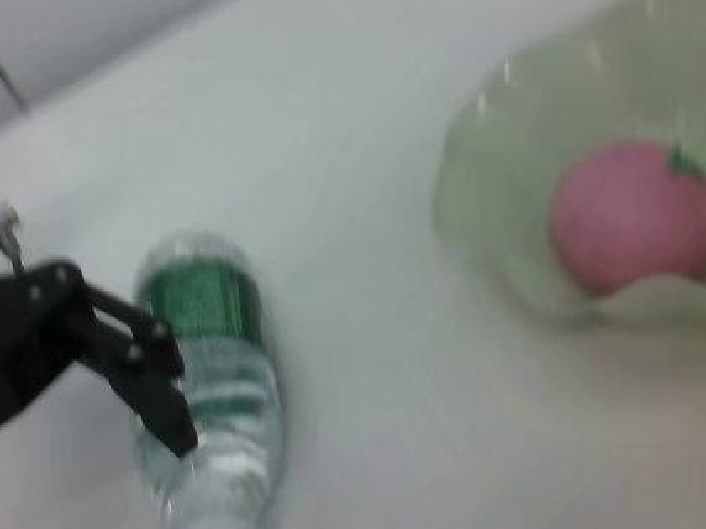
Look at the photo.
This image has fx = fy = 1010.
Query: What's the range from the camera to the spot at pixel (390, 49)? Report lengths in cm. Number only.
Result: 65.6
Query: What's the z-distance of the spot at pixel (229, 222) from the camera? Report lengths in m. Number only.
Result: 0.567
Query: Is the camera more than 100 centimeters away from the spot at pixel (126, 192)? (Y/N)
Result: N
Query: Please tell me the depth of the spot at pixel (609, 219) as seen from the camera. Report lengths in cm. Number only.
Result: 38.4
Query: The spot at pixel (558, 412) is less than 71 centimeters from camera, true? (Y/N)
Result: Y
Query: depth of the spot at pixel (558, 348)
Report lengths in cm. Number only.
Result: 41.4
